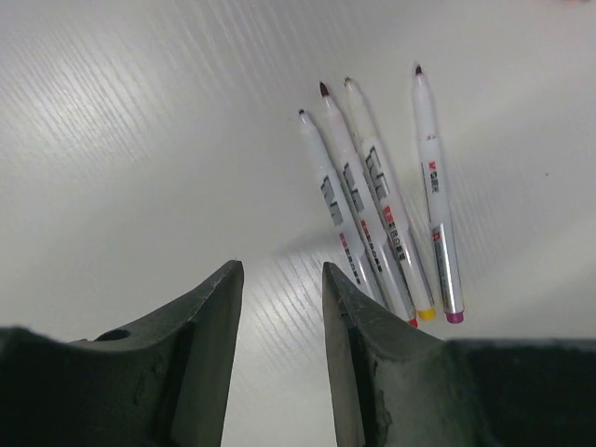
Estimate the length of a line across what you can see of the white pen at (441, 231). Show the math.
Actual span ≈ 13.2 cm
Endpoints: (418, 65), (454, 323)
Span in pixels = √((454 - 418)² + (323 - 65)²) = 260 px
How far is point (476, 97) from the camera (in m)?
0.17
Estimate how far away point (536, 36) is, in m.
0.17
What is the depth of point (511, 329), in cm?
20.4
